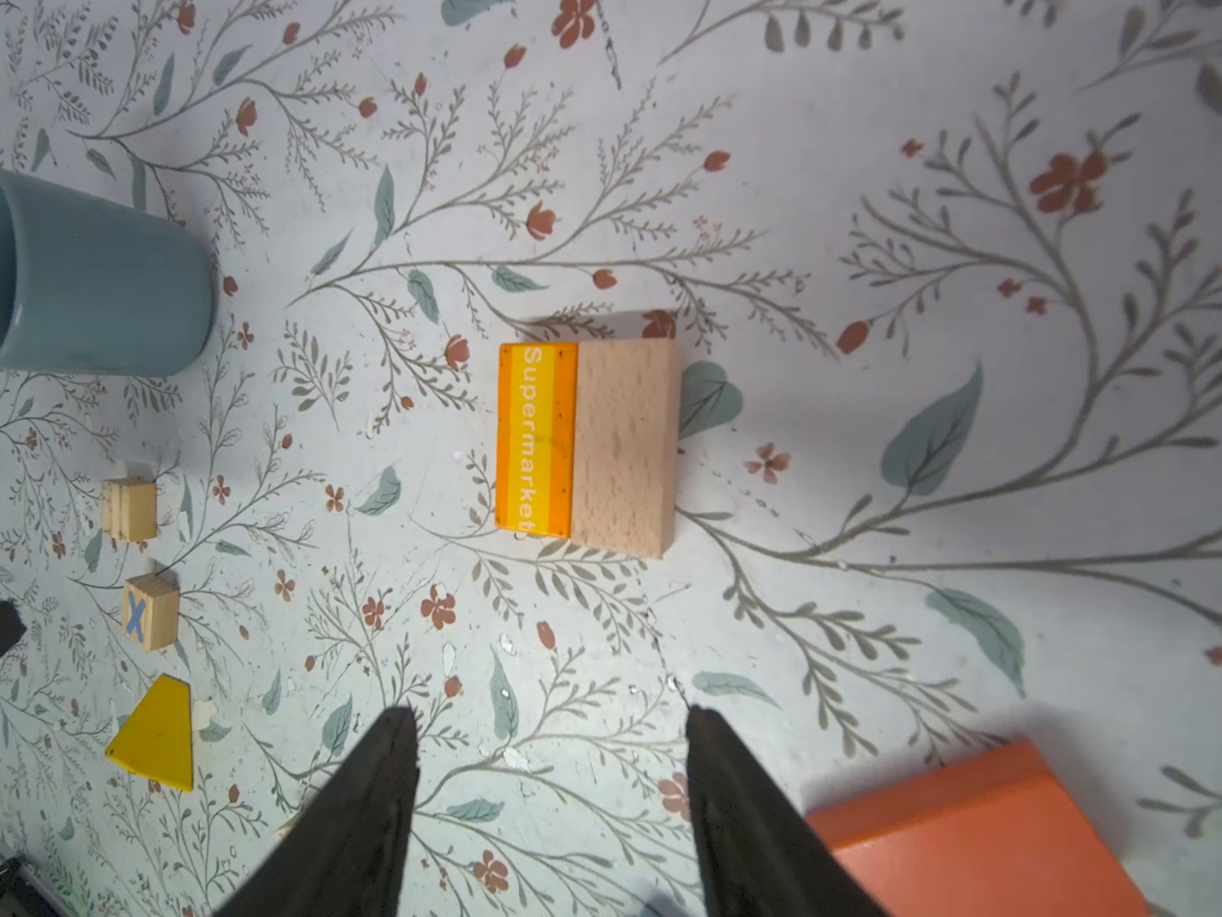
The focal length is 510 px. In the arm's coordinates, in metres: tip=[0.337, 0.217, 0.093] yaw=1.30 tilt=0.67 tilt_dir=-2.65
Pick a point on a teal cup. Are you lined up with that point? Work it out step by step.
Teal cup: pixel (79, 281)
Going straight down, the gripper lands at: (663, 615)
Error right in the image: about -0.223 m
Error up in the image: about 0.115 m
Image right, in the arm's axes = (cos(yaw), sin(yaw)) = (cos(1.30), sin(1.30)) = (0.267, 0.964)
Image up, in the arm's axes = (-sin(yaw), cos(yaw)) = (-0.964, 0.267)
Move = error right * image right + error up * image up = -0.223 * (0.267, 0.964) + 0.115 * (-0.964, 0.267) = (-0.170, -0.184) m
Target = tip + move = (0.337, 0.217) + (-0.170, -0.184) = (0.167, 0.033) m
Distance to move = sqrt((-0.170)^2 + (-0.184)^2) = 0.251 m
Lined up (within 0.02 m)? 0.251 >= 0.02, so no
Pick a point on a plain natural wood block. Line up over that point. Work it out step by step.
Plain natural wood block: pixel (625, 475)
Going straight down, the gripper lands at: (663, 615)
Error right in the image: about -0.007 m
Error up in the image: about 0.043 m
Image right, in the arm's axes = (cos(yaw), sin(yaw)) = (cos(1.30), sin(1.30)) = (0.267, 0.964)
Image up, in the arm's axes = (-sin(yaw), cos(yaw)) = (-0.964, 0.267)
Move = error right * image right + error up * image up = -0.007 * (0.267, 0.964) + 0.043 * (-0.964, 0.267) = (-0.043, 0.005) m
Target = tip + move = (0.337, 0.217) + (-0.043, 0.005) = (0.294, 0.222) m
Distance to move = sqrt((-0.043)^2 + 0.005^2) = 0.043 m
Lined up before moving (within 0.02 m)? 0.043 >= 0.02, so no
